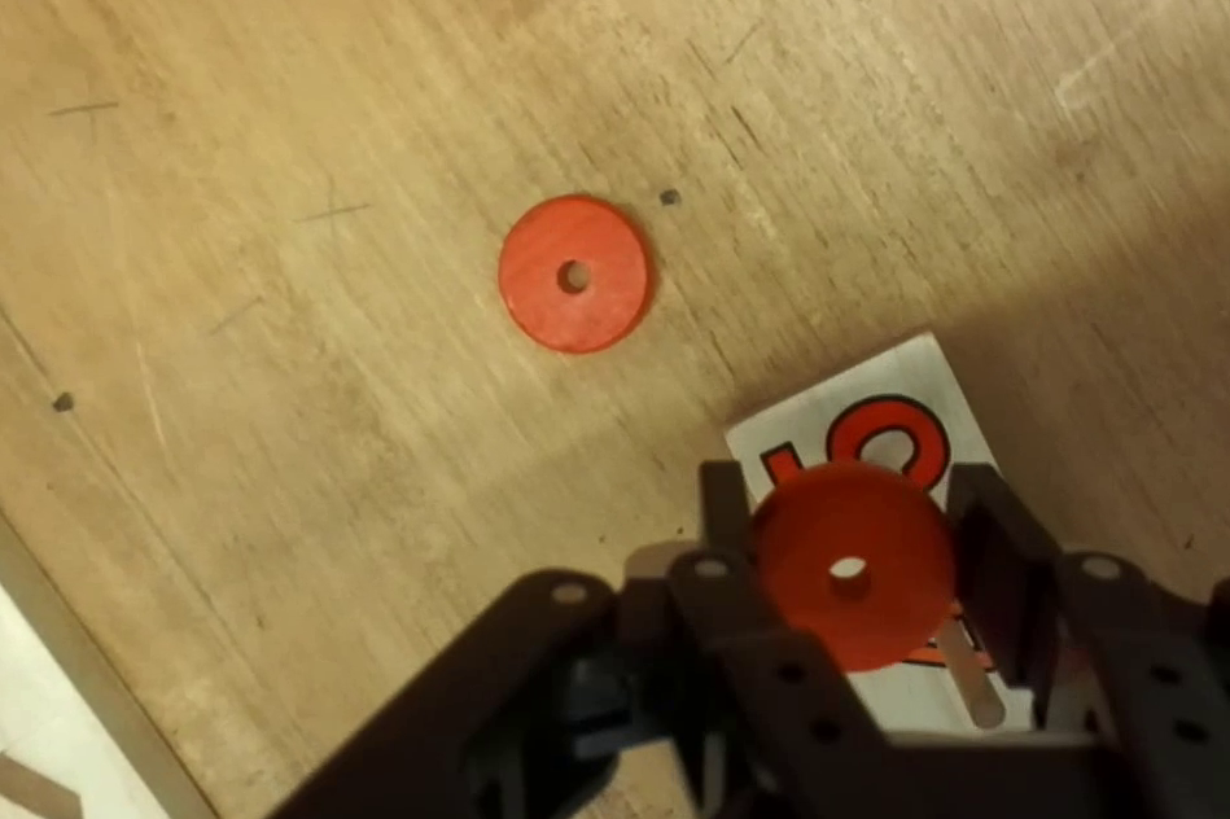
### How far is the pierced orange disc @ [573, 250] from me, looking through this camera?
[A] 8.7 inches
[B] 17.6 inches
[A]

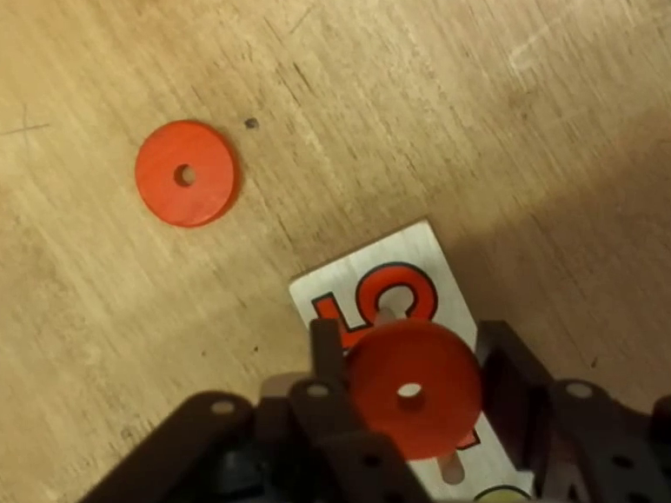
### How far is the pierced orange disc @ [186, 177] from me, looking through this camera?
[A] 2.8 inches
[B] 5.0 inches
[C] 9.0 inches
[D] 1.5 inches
[C]

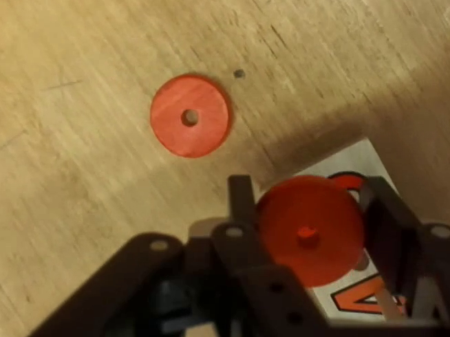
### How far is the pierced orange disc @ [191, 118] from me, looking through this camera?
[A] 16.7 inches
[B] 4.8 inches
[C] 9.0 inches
[C]

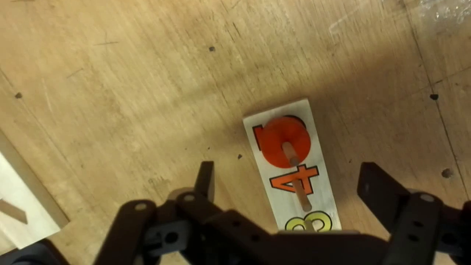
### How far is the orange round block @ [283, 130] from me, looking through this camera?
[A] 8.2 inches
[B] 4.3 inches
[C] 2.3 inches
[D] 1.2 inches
[A]

